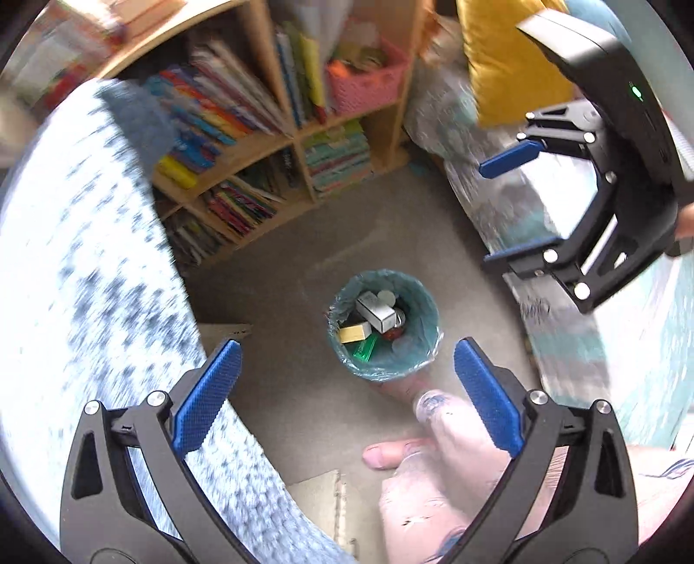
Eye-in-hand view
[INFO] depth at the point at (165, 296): 20.8 cm
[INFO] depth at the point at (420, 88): 59.4 cm
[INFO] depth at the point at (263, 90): 36.0 cm
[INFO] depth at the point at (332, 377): 78.4 cm
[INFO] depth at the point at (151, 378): 14.5 cm
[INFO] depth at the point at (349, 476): 70.8 cm
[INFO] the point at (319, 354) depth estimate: 79.8 cm
